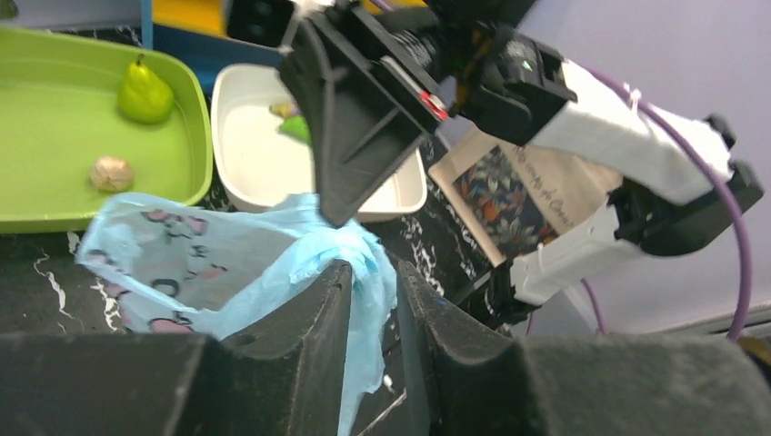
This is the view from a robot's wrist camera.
Q1. If the pear at (145, 94) marks the destination, how far should the bag at (523, 191) travel left/right, up/down and forward/back as the camera sees it? Use cm. No need to be exact.
A1. 60 cm left, 13 cm up, 15 cm back

Q2. If the fingers spread to 4 cm, is the pear narrow enough for them?
A2. No

